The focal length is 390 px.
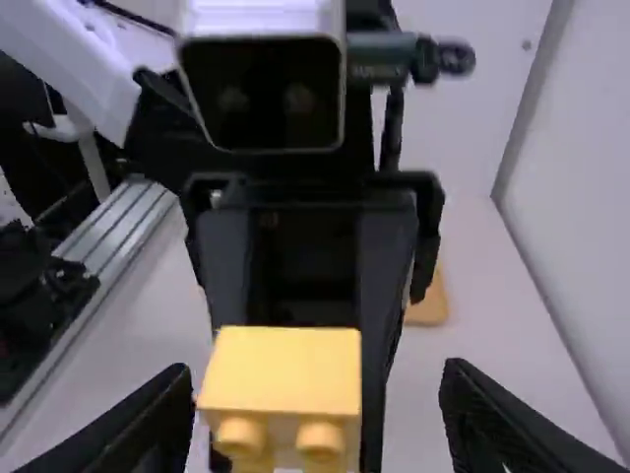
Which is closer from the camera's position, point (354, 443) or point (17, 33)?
point (354, 443)

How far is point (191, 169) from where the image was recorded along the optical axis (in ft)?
0.724

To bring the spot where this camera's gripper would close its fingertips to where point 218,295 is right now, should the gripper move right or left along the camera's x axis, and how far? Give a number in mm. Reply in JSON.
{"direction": "left", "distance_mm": 30}

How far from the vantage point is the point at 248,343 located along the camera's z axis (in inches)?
3.33

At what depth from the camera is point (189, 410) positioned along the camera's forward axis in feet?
0.304

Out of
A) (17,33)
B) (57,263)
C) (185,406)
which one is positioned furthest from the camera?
(57,263)

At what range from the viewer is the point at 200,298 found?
597 millimetres

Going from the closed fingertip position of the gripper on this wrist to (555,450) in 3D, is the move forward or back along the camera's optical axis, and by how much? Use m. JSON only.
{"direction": "back", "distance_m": 0.040}

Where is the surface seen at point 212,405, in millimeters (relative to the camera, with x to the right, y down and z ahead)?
(-20, 32, 74)

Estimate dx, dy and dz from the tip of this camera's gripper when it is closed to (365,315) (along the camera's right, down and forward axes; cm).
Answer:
(1.3, -1.4, 1.4)

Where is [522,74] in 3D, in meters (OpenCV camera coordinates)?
(0.383, -0.310, 0.712)

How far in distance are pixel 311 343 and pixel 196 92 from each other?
2.63 inches

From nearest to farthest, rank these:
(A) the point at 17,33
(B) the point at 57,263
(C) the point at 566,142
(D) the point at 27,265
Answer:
(A) the point at 17,33
(D) the point at 27,265
(B) the point at 57,263
(C) the point at 566,142

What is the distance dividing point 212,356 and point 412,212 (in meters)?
0.079

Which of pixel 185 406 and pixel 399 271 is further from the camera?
pixel 399 271

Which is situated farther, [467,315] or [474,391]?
[467,315]

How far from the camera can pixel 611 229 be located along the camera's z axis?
502 millimetres

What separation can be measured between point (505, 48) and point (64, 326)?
83.2cm

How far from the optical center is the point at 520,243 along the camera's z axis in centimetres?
75.9

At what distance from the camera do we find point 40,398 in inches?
17.88

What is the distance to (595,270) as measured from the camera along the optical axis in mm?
528

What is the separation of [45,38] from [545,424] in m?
0.284

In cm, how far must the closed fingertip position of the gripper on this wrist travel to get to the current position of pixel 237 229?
5.7

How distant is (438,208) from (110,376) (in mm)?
494

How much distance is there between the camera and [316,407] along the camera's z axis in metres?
0.073

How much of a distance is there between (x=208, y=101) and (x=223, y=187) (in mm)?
58

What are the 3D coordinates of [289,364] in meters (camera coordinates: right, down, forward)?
(-0.005, 0.026, 0.080)
